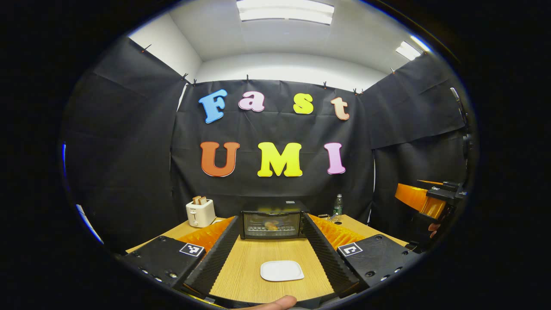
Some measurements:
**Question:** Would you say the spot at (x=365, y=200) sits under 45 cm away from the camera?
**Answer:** No.

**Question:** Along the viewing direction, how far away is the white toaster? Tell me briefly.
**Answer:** About 59.5 cm from the camera.

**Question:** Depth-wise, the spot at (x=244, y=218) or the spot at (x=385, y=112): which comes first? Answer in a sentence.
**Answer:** The spot at (x=244, y=218) is the nearer one.

